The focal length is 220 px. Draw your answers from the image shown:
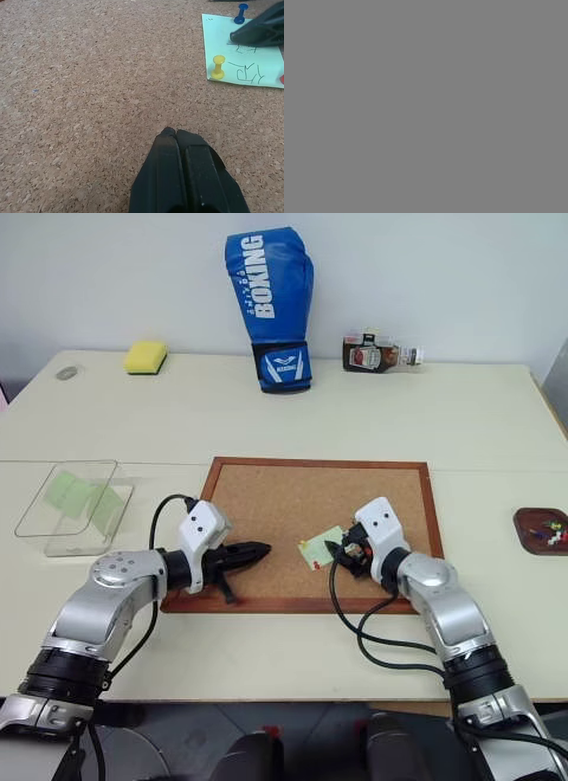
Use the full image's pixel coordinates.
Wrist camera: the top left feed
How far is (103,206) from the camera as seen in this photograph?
87 millimetres

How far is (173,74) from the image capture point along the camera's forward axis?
132mm

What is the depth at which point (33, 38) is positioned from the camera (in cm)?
15.6

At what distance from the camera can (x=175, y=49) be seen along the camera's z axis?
146mm

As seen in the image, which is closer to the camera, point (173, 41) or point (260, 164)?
point (260, 164)

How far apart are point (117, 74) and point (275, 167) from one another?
0.313 ft

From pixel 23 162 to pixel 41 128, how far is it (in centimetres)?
1.8

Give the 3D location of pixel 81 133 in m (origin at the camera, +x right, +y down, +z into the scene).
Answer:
(-0.029, 0.013, 0.109)

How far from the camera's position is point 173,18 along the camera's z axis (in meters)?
0.169

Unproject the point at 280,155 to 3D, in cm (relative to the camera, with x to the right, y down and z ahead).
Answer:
(6.5, 2.3, 9.8)

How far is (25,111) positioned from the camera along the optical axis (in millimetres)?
118

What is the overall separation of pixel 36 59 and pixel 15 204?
88 millimetres

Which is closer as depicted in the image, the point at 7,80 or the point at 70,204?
the point at 70,204

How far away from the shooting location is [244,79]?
12.9cm

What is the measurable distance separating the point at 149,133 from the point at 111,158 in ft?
0.072

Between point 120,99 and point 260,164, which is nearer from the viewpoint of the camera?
point 260,164

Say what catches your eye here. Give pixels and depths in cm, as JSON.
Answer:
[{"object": "blue pushpin", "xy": [240, 13], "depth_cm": 16.0}, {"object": "yellow pushpin", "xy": [218, 67], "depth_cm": 12.5}]

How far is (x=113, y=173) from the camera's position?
9.6 cm
